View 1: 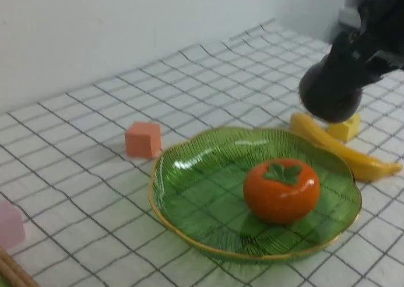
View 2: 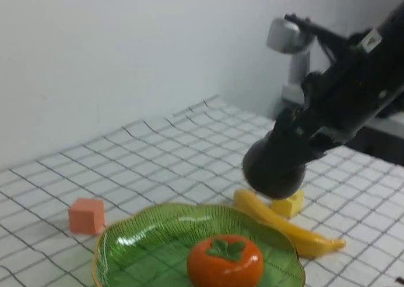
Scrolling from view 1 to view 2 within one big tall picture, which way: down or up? up
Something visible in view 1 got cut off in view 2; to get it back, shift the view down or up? down
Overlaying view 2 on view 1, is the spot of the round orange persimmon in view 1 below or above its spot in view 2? above
